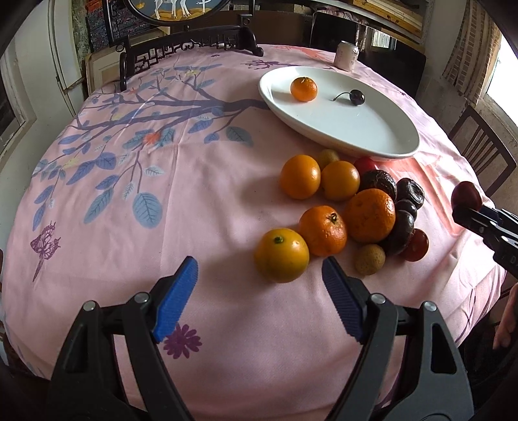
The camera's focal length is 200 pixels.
If a loop walks image rows from top to bottom, which of the small mandarin @ (303, 89) or the yellow-orange citrus does it hit first? -> the small mandarin
For a person standing where the camera is and facing the same way, which hand, right or left, is farther from the white oval plate @ (382, 142)? -> left
